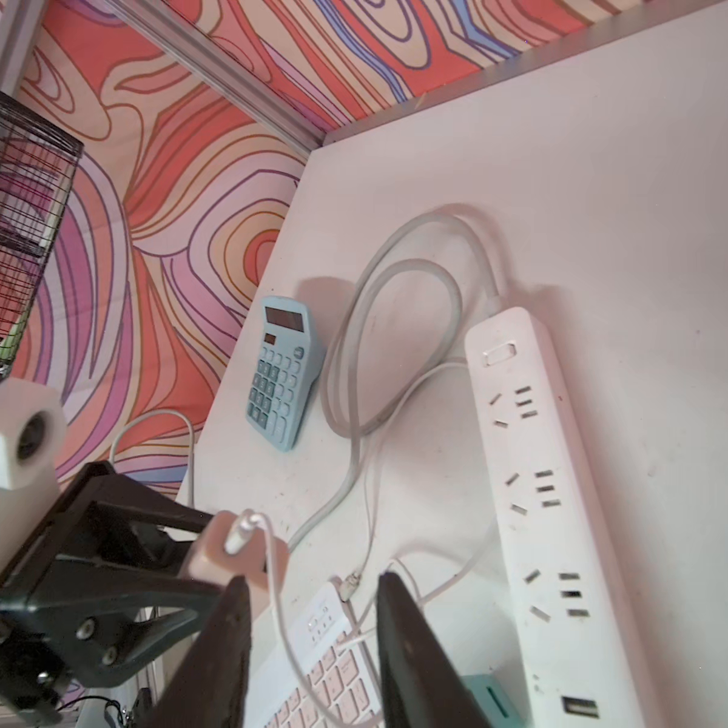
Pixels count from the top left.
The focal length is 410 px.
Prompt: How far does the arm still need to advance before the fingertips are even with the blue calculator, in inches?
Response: 12.9 in

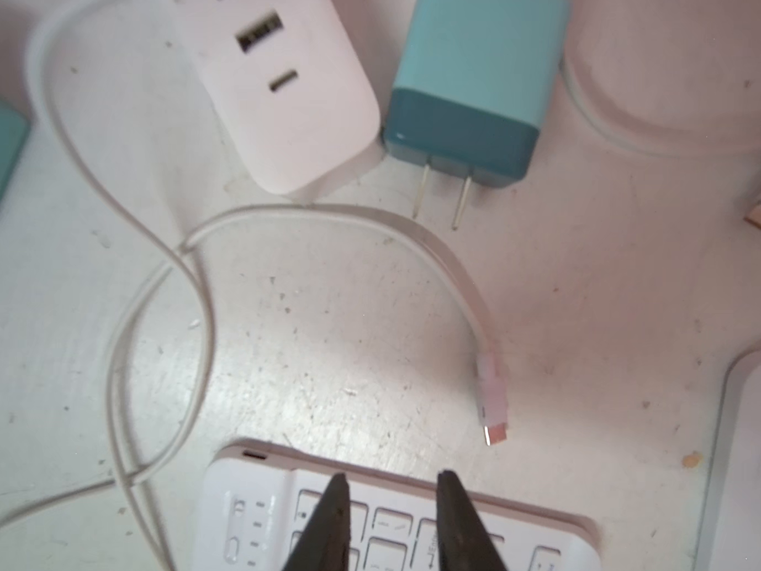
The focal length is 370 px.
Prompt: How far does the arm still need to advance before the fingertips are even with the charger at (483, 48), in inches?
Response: 2.0 in

